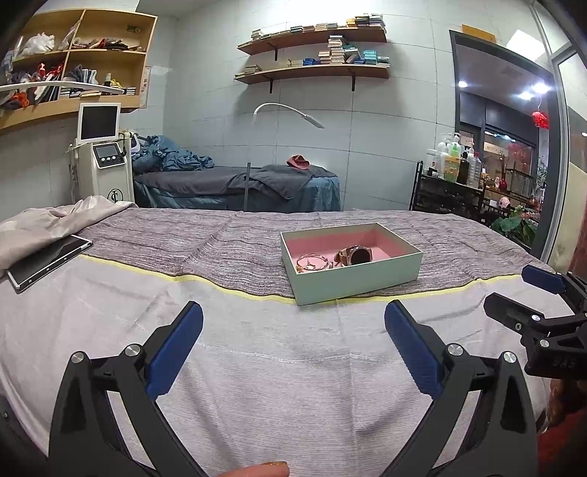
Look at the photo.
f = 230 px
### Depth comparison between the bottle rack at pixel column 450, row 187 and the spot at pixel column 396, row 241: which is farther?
The bottle rack at pixel column 450, row 187

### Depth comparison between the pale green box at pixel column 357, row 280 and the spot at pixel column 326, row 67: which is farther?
The spot at pixel column 326, row 67

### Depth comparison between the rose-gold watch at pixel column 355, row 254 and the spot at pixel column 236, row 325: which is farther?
The rose-gold watch at pixel column 355, row 254

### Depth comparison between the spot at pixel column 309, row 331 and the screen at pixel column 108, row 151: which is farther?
The screen at pixel column 108, row 151

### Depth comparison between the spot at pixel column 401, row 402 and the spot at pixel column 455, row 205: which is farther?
The spot at pixel column 455, row 205

